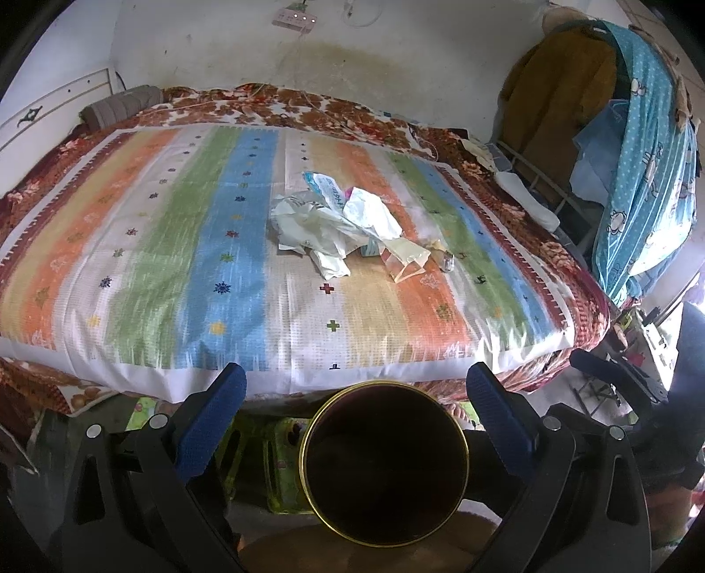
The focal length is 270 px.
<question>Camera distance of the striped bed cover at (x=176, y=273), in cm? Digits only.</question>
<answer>32.1</answer>
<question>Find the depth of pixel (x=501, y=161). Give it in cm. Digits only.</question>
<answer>116.7</answer>
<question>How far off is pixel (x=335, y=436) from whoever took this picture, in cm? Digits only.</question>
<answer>50.3</answer>
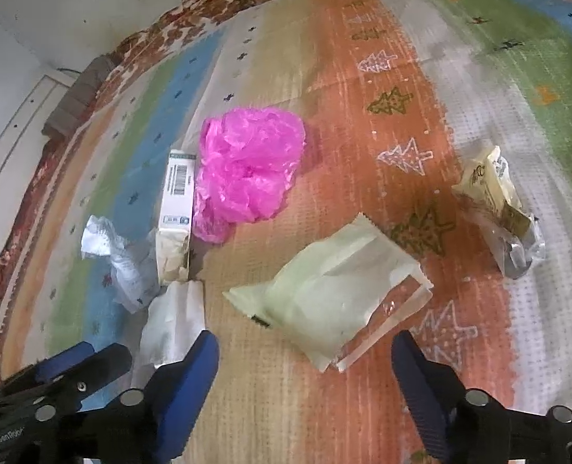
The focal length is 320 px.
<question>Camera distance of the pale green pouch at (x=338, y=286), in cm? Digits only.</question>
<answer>13.4</answer>
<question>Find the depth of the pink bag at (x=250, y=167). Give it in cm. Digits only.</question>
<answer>23.0</answer>
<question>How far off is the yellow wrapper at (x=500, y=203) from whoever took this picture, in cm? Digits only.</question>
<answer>14.2</answer>
